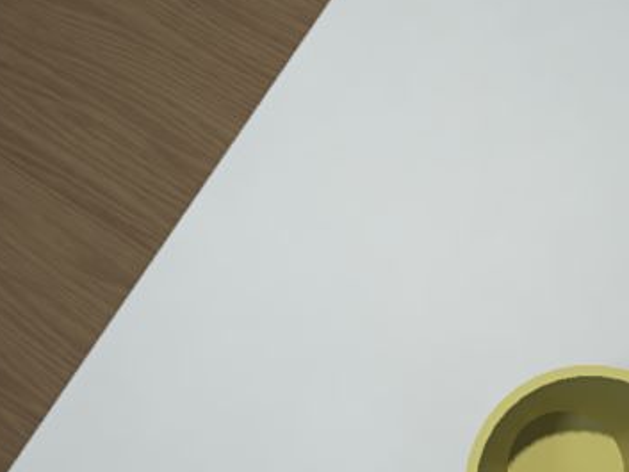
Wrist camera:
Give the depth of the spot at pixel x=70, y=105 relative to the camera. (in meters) 1.328 m
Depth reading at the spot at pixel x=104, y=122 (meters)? 1.302 m
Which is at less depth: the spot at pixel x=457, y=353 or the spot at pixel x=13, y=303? the spot at pixel x=457, y=353
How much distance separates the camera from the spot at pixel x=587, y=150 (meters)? 0.278 m
